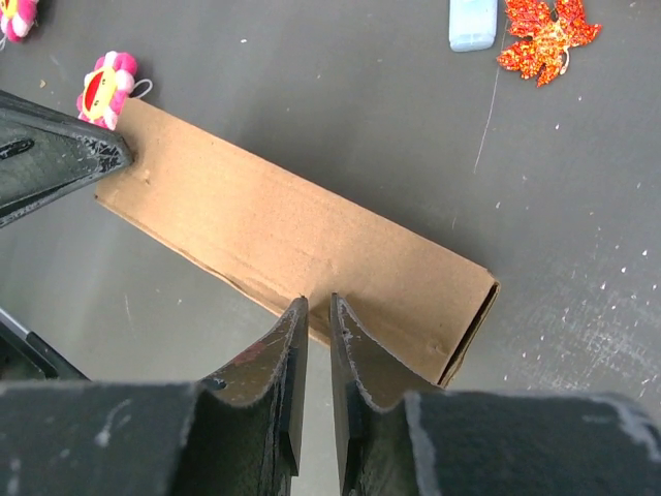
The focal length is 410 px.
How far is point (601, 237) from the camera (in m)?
0.198
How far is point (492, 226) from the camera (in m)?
0.216
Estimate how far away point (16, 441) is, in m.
0.030
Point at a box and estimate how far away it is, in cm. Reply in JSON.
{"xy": [281, 238], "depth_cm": 15.7}
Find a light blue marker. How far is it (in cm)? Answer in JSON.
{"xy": [473, 18], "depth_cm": 20.6}
